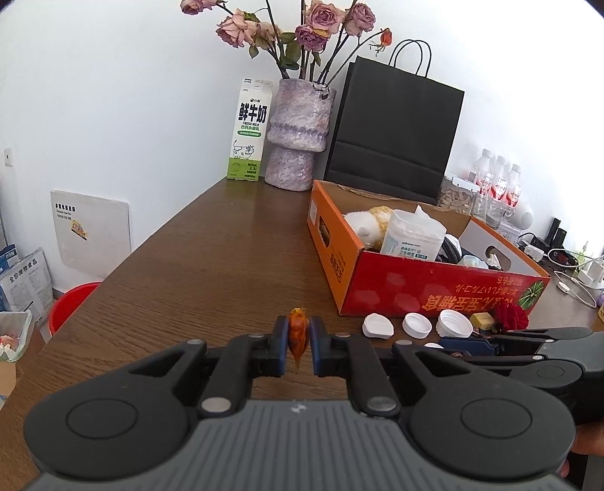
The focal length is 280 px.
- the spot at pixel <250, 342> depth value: 9.4 centimetres.
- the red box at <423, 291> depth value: 25.4 centimetres.
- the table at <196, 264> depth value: 29.1 centimetres.
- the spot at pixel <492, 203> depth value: 54.9 centimetres.
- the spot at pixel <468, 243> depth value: 47.8 centimetres.
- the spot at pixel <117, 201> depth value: 75.9 centimetres.
